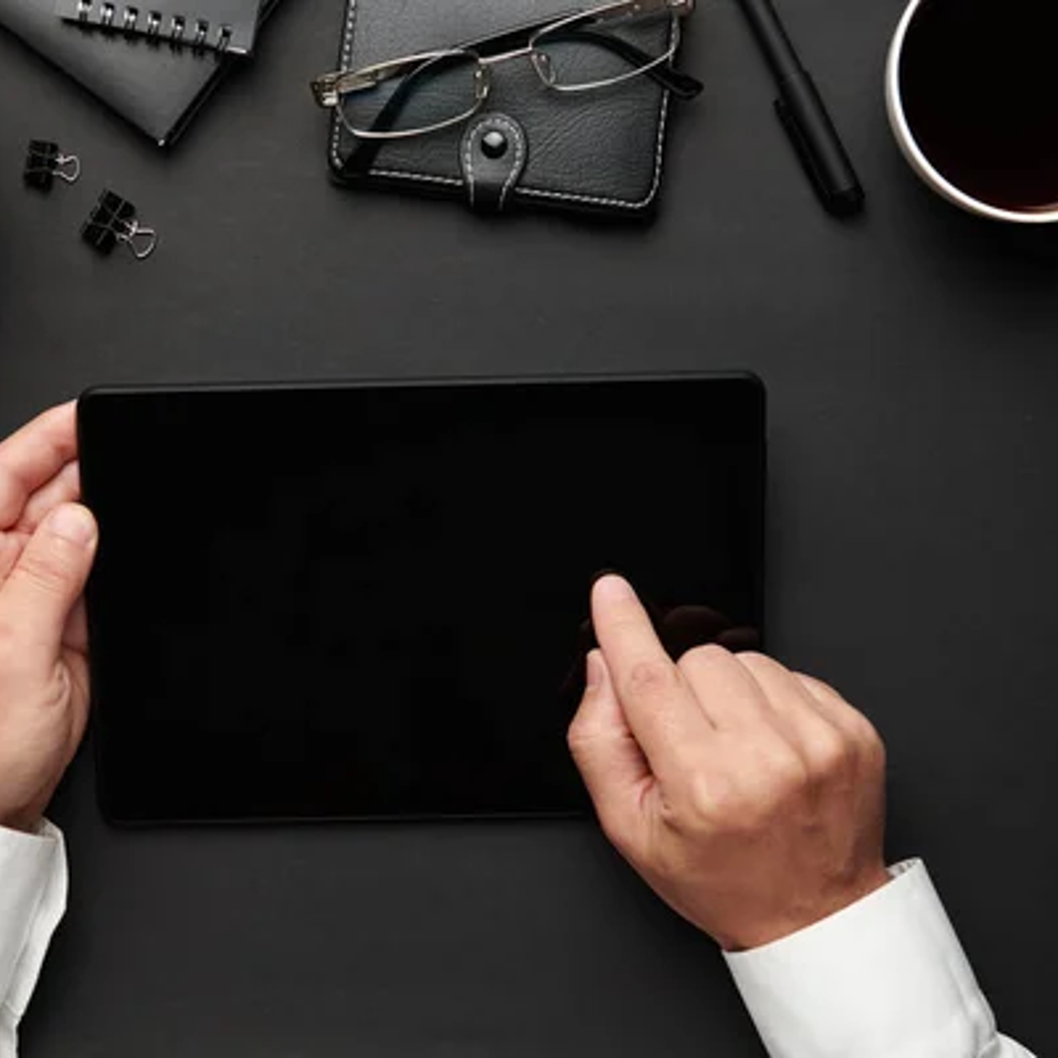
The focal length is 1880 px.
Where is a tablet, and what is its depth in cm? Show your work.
Location: (392, 583)
Edges: (91, 657), (763, 482)
Size in pixels = √((763 - 91)² + (657 - 482)²) = 694 px
Real size ≈ 25.2 cm
Depth = focal length × real size / size in pixels = 1880 × 25.2 / 694 = 68.3 cm
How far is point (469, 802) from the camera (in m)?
0.70
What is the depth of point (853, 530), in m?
0.70
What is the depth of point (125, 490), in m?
0.68
